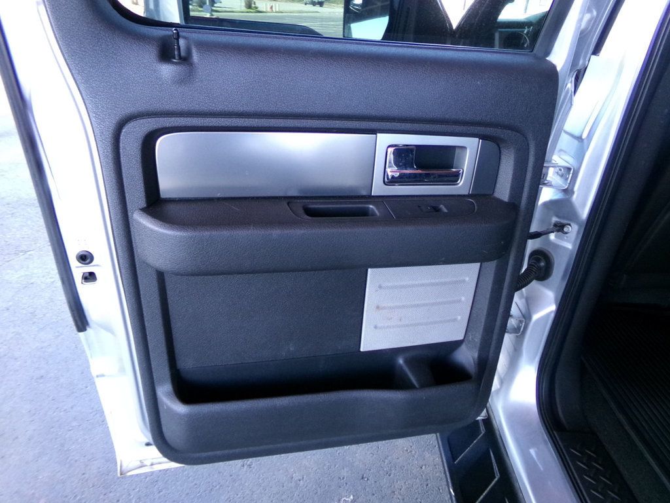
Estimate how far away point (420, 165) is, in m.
0.773
